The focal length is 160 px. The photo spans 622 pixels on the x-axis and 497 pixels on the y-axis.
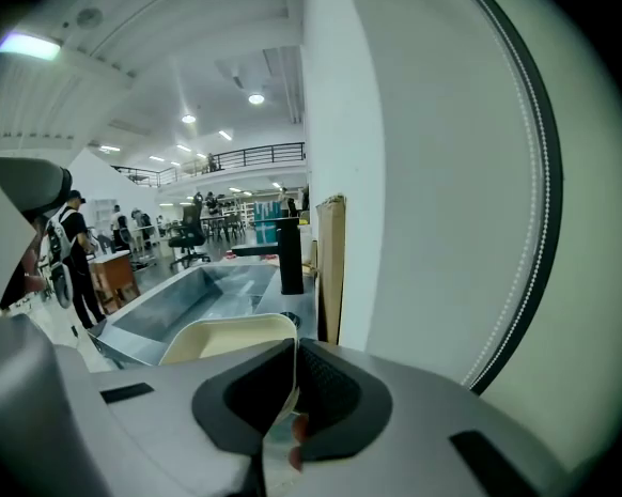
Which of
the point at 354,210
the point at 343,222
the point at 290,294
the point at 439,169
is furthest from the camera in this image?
the point at 290,294

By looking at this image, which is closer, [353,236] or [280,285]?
[353,236]

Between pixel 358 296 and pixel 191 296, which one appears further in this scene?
pixel 191 296

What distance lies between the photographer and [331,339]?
26.4cm

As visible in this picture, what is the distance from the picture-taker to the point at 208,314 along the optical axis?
464 millimetres

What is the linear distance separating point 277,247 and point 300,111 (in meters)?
7.204

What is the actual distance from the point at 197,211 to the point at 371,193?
9.364 ft

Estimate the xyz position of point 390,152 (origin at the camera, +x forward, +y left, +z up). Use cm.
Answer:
(7.7, -4.4, 5.3)

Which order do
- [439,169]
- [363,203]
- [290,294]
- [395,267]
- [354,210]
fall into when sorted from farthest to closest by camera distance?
[290,294] → [354,210] → [363,203] → [395,267] → [439,169]

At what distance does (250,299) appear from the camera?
57.1cm

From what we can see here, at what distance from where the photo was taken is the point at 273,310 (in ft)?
1.008

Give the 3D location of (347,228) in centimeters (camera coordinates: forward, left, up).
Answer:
(17.9, -4.2, 2.3)

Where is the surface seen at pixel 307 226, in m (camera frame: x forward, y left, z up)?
(2.333, 0.053, 0.330)

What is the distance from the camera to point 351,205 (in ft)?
0.536

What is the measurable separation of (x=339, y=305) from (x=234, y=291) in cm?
52.5

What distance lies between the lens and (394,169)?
0.255ft

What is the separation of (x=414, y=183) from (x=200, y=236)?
2770mm

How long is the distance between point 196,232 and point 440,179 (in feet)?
9.145

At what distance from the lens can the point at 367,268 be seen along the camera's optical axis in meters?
0.125

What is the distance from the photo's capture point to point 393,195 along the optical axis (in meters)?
0.083

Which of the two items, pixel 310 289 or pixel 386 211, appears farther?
pixel 310 289

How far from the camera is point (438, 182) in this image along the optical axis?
0.068 meters

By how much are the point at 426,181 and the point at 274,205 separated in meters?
2.773
